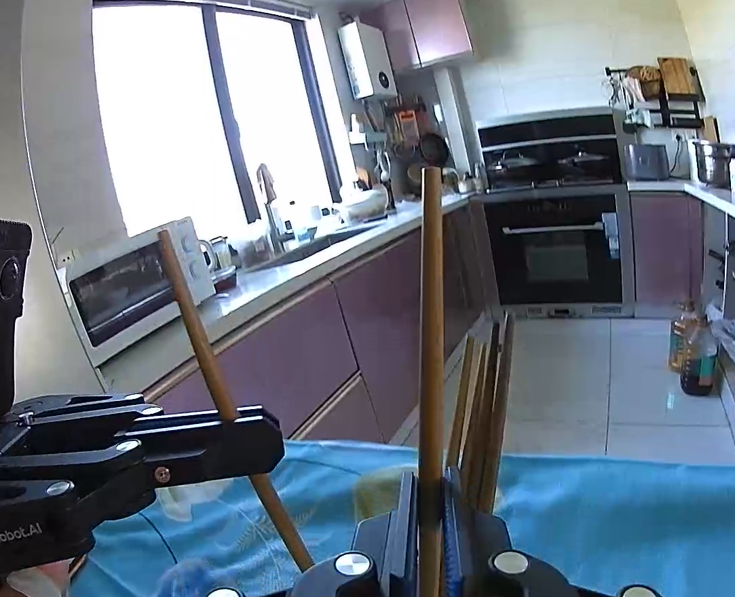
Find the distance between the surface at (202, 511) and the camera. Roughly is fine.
391 mm
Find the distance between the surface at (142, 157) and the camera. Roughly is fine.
1411 mm
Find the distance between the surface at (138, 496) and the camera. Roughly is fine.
98 mm
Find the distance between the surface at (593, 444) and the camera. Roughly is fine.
1278 mm
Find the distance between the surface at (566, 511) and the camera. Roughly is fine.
260 mm
